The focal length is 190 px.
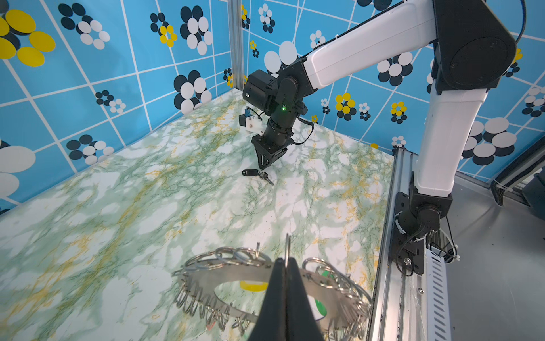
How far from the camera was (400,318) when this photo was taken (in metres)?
0.348

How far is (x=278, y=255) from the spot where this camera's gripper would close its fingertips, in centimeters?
32.9

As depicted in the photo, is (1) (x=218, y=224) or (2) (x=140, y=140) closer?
(1) (x=218, y=224)

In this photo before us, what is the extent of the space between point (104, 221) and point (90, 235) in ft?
0.098

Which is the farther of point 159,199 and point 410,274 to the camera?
point 159,199

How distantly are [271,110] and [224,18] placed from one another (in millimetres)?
516

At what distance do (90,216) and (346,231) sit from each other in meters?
0.561

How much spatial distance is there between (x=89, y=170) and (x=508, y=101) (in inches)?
43.38

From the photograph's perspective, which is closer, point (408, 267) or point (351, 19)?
point (408, 267)

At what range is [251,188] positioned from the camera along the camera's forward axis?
49.7cm

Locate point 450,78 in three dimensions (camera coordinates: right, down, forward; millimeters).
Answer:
(199, -89, 227)

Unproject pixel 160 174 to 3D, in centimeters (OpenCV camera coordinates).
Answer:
(-32.1, 4.0, 49.1)

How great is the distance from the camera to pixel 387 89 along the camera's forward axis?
24.59 inches

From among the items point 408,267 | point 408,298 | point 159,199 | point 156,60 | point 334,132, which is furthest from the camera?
point 334,132

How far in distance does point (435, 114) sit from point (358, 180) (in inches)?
12.53

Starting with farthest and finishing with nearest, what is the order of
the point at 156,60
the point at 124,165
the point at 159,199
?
the point at 156,60
the point at 124,165
the point at 159,199

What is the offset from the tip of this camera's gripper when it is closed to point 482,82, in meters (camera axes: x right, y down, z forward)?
(0.227, -0.131, 0.122)

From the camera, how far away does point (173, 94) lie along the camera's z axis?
64.1 cm

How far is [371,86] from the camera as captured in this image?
64.2 centimetres

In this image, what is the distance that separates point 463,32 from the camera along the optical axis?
0.203m

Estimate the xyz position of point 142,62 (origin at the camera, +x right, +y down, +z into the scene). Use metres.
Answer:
(-0.393, -0.246, 0.523)

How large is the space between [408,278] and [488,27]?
0.414 m

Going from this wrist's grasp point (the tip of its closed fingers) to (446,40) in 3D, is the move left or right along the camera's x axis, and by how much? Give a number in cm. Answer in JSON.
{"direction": "right", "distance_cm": 18.2}

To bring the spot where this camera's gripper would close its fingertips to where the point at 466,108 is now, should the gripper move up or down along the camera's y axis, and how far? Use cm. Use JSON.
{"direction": "up", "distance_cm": 11.0}

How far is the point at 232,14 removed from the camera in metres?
0.704

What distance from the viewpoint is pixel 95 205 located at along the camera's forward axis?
417 millimetres

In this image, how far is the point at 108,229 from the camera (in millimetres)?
387
